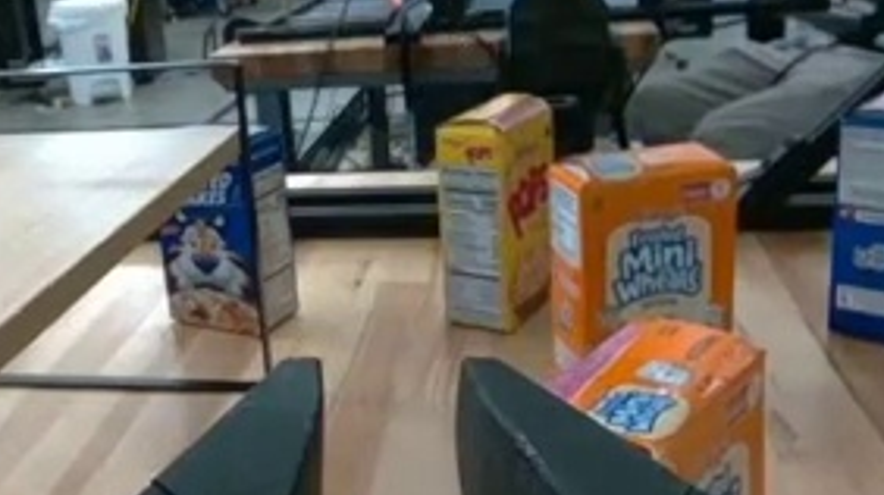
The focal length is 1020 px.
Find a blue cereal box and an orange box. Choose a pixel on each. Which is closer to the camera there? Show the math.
Blue cereal box: pixel (221, 296), depth ≈ 62.4 cm
Orange box: pixel (647, 205), depth ≈ 45.3 cm
Comparison: 45.3 < 62.4
Answer: orange box
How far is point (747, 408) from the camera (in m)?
0.28
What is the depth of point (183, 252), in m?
0.62
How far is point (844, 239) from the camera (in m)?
0.54
